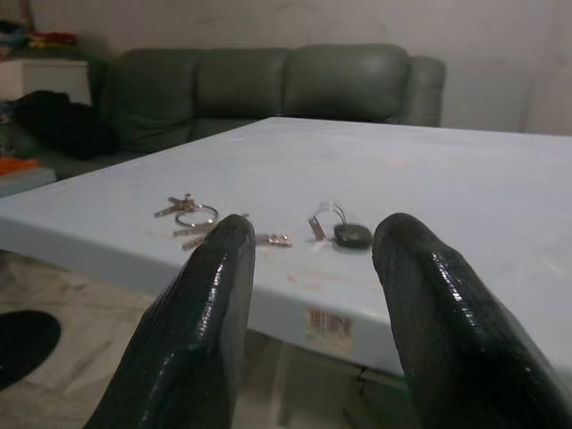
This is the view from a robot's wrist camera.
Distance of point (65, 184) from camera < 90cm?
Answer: yes
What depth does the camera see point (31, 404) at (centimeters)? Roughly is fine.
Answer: 96cm
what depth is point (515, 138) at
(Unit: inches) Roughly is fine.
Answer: 29in
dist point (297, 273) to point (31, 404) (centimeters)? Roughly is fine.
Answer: 108cm
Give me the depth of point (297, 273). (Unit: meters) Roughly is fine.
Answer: 0.26m
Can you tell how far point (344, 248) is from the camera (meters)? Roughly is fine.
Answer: 0.29m
